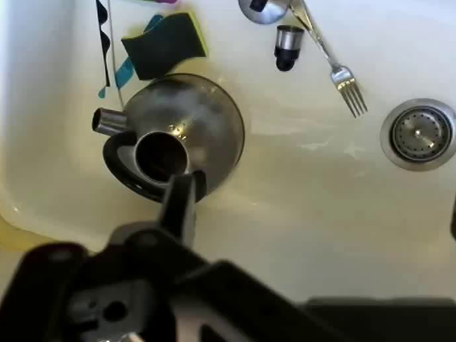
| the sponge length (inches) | 4 |
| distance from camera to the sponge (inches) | 28 |
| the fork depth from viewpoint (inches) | 27 |
